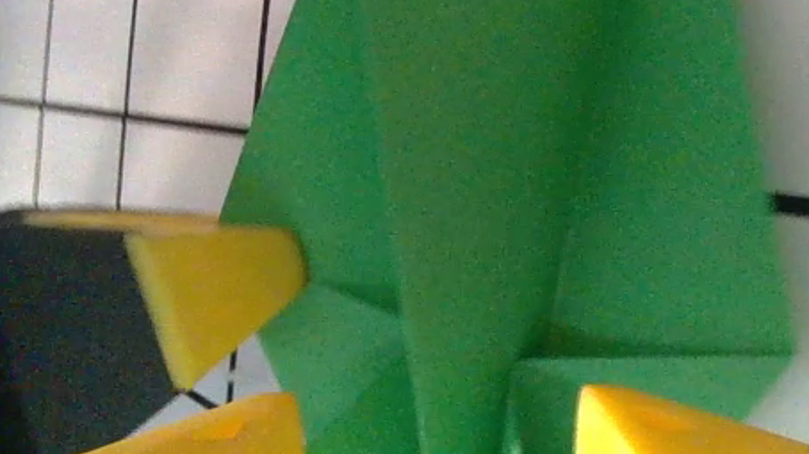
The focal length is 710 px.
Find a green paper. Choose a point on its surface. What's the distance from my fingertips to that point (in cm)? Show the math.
Where the fingertips would meet: at (435, 427), depth ≈ 9.3 cm
Green paper: at (501, 143), depth ≈ 13.7 cm
Forward = object depth - fingertip depth = 13.7 - 9.3 = 4.4 cm
Right of the fingertips ≈ 1.4 cm
Down from the fingertips ≈ -3.9 cm
Straight-line distance = sqrt(forward^2 + right^2 + down^2) = sqrt(4.4^2 + 1.4^2 + (-3.9)^2) = 6.0 cm
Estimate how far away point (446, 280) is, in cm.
13.6
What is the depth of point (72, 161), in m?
0.347
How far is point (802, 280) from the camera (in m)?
0.125
